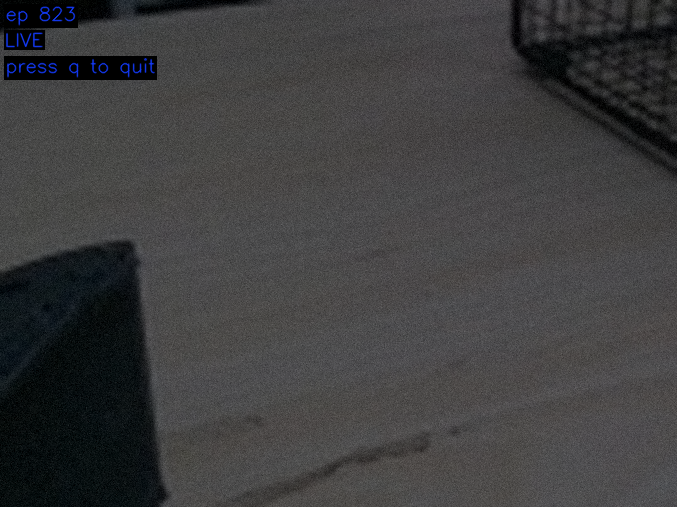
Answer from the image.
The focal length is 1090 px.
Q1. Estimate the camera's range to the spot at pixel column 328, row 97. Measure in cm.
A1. 42.0

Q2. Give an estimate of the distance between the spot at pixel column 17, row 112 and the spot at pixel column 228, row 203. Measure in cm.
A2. 11.2

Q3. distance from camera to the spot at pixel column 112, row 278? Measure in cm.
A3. 8.7

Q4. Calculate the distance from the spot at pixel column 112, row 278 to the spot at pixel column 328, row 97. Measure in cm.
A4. 33.9

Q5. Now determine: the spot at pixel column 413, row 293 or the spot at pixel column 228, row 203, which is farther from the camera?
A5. spot at pixel column 228, row 203

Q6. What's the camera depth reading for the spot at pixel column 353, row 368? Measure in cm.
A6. 26.4

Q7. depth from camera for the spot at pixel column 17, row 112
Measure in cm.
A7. 41.7

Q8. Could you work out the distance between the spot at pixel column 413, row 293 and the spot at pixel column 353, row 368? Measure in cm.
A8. 3.7

